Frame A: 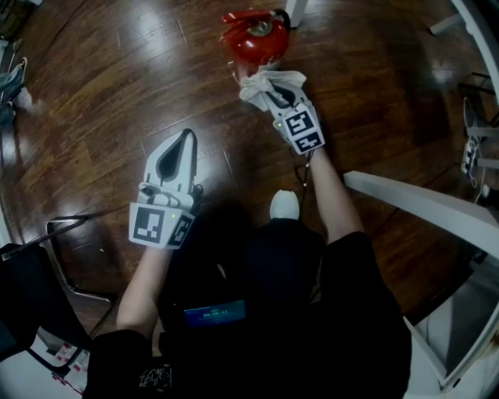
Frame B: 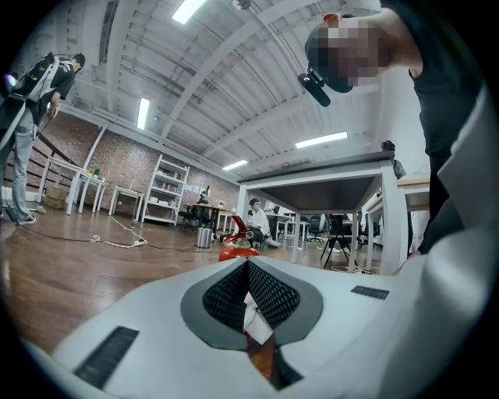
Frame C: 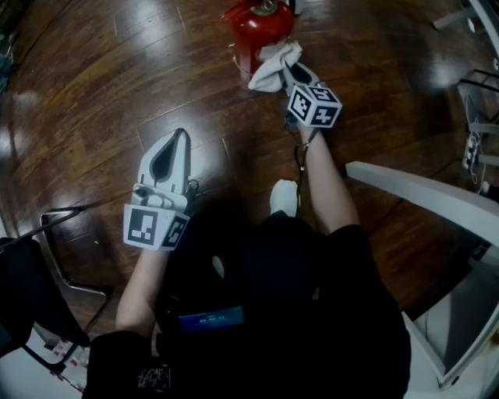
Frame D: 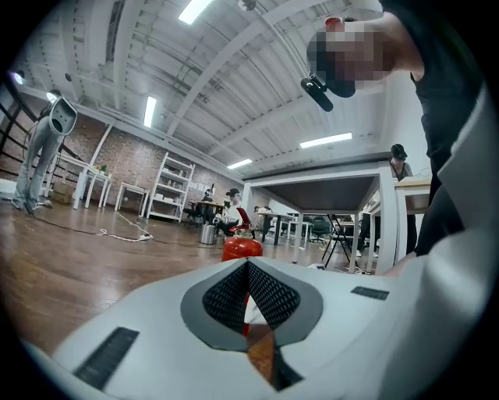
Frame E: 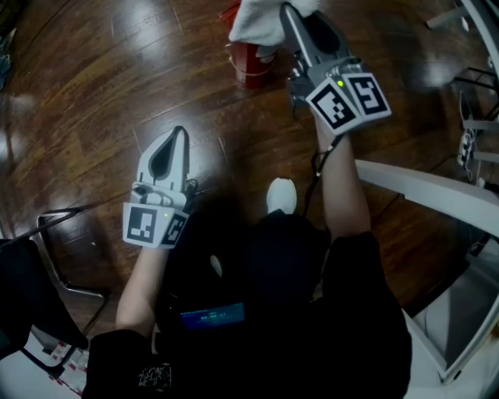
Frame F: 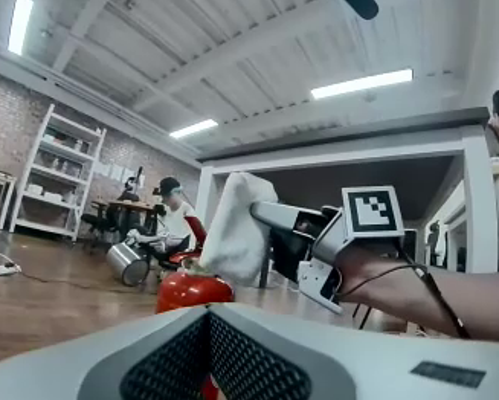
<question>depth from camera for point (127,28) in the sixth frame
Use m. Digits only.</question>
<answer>2.36</answer>
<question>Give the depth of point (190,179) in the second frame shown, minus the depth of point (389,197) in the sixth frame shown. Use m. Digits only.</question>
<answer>4.02</answer>
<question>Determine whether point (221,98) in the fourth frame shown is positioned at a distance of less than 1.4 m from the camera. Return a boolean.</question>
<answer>false</answer>
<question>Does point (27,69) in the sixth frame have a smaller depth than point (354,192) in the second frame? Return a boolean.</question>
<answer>false</answer>
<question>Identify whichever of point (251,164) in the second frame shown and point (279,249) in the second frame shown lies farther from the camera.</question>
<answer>point (251,164) in the second frame shown</answer>
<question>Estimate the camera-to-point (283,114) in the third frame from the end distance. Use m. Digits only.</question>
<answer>2.17</answer>
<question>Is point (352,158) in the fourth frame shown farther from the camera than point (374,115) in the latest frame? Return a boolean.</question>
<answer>false</answer>
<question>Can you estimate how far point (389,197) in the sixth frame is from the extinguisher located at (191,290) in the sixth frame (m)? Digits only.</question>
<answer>0.30</answer>
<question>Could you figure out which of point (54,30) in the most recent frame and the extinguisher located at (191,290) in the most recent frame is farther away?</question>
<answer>point (54,30) in the most recent frame</answer>
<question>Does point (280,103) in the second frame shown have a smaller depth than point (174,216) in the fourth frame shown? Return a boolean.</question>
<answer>true</answer>
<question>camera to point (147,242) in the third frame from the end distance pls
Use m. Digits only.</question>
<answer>1.05</answer>
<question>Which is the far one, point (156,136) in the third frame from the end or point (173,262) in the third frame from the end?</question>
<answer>point (156,136) in the third frame from the end</answer>
